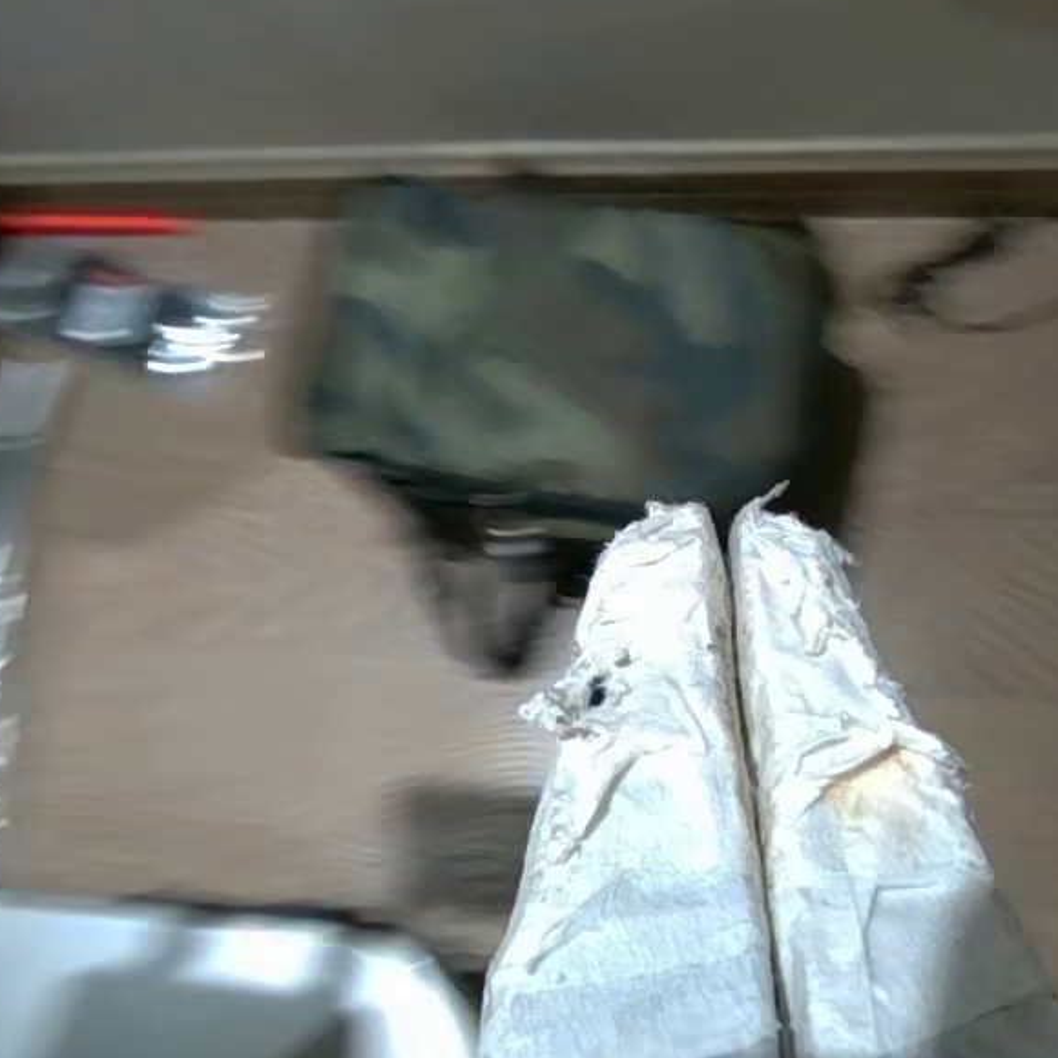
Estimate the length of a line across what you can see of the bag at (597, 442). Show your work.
Real size: about 30.0 cm
Endpoints: (308, 402), (792, 470)
Size in the image = sqrt((792 - 308)^2 + (470 - 402)^2) = 489 px
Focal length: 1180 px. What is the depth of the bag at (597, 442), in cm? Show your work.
Depth = focal length * real size / size in the image = 1180 * 30.0 / 489 = 72.4 cm
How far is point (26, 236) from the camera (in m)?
1.012
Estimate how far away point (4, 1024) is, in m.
0.591
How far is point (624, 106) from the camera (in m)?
0.811
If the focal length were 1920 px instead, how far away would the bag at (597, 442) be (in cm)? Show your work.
Depth = focal length * real size / size in the image = 1920 * 30.0 / 489 = 117.8 cm
